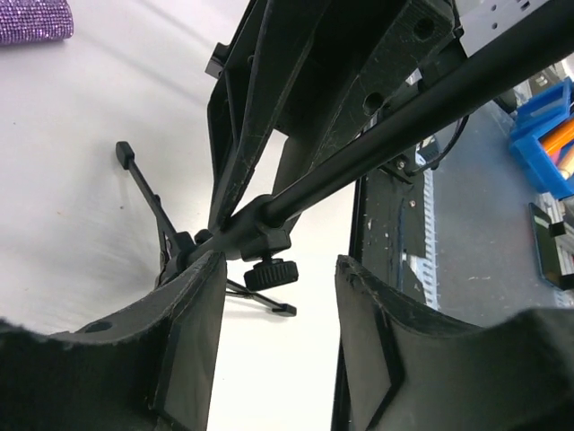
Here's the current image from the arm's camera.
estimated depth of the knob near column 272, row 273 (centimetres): 14
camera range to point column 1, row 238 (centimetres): 22
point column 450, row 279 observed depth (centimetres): 47
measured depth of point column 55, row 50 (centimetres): 27
